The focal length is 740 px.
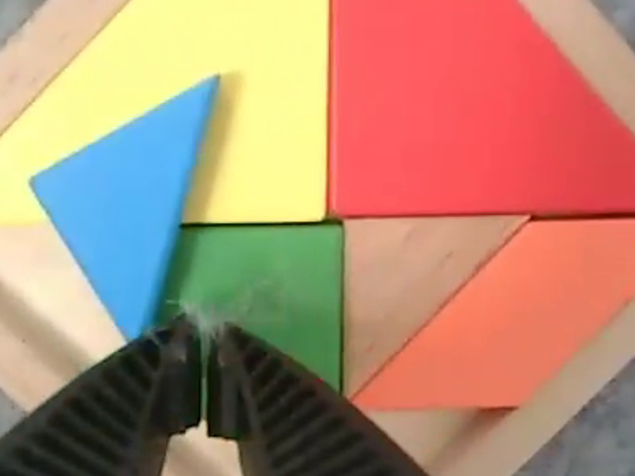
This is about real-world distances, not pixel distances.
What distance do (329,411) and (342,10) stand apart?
67mm

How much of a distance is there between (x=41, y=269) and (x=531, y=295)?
3.56 inches

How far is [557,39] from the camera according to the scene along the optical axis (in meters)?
0.136

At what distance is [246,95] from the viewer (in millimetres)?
125

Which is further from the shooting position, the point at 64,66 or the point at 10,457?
the point at 64,66

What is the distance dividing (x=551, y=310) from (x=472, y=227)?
2.2 cm

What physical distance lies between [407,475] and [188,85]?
71 millimetres

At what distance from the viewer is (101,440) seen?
0.093 meters

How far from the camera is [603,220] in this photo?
142 millimetres

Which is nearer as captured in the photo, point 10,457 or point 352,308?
point 10,457

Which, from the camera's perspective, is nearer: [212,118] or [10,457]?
[10,457]

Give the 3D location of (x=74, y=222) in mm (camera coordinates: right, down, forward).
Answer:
(-41, -3, 121)

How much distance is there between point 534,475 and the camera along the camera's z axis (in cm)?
16.2

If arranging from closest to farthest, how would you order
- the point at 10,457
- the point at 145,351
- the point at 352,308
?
the point at 10,457
the point at 145,351
the point at 352,308

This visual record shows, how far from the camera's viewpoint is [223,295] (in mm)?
130

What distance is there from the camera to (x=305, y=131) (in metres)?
0.128

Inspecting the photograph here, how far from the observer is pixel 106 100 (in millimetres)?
122

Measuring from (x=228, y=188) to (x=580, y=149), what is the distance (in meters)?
0.064

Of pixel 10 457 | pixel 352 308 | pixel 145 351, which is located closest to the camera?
pixel 10 457

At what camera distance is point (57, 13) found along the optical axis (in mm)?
119

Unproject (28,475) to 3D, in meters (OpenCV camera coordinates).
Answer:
(-0.034, 0.028, 0.086)

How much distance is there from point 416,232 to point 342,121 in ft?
0.079

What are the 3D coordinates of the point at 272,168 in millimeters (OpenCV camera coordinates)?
(-8, -12, 128)
